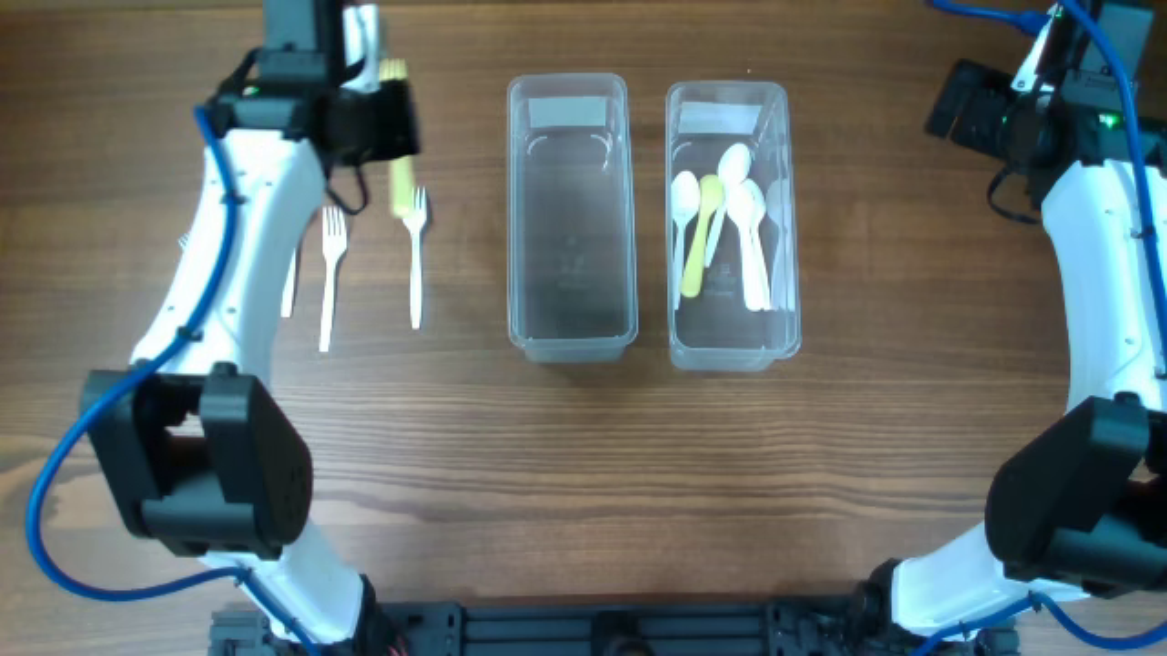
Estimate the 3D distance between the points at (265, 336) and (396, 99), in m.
0.30
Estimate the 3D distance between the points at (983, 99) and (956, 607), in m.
0.42
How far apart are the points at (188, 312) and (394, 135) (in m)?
0.31
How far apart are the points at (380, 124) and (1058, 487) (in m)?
0.56
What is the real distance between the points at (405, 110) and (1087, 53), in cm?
52.0
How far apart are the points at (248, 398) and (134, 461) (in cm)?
8.0
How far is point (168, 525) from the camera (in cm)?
47.3
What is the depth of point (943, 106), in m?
0.73
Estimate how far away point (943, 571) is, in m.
0.61
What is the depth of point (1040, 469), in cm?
46.5
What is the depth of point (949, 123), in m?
0.74
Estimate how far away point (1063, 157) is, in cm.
54.0
